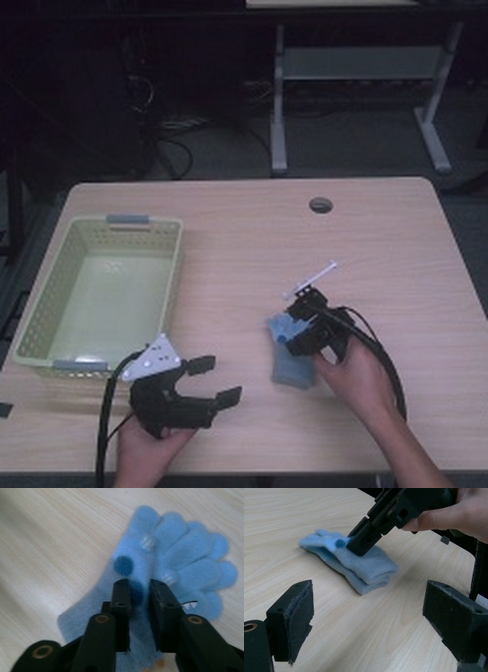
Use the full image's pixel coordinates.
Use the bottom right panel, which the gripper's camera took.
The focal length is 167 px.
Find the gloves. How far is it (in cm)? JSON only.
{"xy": [364, 567], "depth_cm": 19.5}
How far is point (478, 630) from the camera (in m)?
0.07
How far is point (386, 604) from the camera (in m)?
0.21
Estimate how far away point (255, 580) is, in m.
0.17
